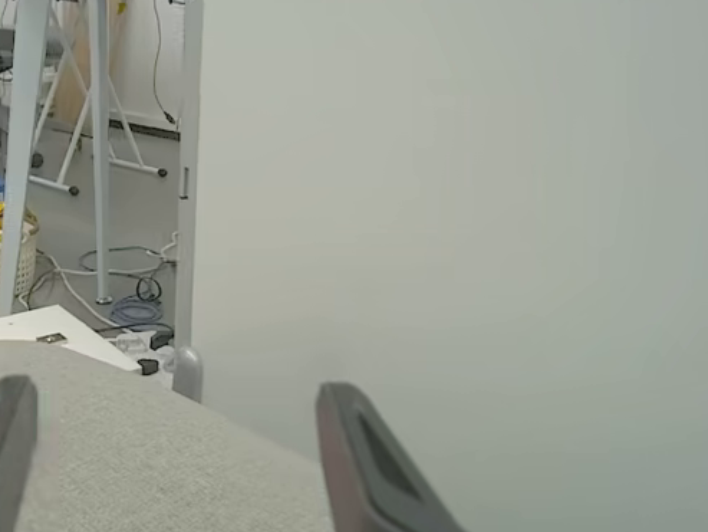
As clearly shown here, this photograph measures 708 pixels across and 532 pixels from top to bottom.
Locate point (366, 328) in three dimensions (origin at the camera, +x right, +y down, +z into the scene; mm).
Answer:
(10, 57, 669)

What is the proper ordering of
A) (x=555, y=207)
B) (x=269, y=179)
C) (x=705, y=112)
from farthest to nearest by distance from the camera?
(x=269, y=179), (x=555, y=207), (x=705, y=112)

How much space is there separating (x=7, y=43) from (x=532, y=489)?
2.585 metres

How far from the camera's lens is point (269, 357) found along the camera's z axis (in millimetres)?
751

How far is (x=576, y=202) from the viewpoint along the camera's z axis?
547mm

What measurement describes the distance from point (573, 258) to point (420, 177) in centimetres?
12.9

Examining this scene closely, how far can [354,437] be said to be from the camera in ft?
0.317

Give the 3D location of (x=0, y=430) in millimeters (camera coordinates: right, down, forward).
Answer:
(-46, 22, 85)

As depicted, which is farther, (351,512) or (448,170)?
(448,170)

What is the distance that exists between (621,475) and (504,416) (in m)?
0.089

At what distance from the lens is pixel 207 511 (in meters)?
0.371

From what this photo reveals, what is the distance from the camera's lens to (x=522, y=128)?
55.6cm

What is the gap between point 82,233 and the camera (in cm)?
194.1

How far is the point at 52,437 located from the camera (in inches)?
16.24

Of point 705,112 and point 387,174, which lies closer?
point 705,112

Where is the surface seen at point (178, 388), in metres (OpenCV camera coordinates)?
(-0.207, 0.149, 0.834)

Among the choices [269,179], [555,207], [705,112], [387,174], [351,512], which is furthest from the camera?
[269,179]

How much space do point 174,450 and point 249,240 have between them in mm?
337

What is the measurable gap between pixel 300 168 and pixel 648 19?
11.17 inches

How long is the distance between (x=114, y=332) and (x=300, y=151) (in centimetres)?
87.7

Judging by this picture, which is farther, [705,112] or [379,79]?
[379,79]

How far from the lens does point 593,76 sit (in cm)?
52.3

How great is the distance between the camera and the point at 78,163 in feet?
8.615
